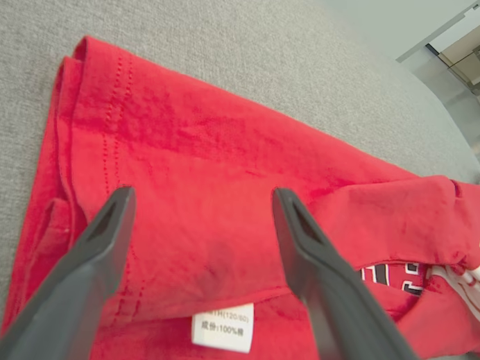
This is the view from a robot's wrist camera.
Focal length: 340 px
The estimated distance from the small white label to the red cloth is 0.041 meters.
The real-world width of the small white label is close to 0.014 meters.
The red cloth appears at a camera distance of 0.131 meters.
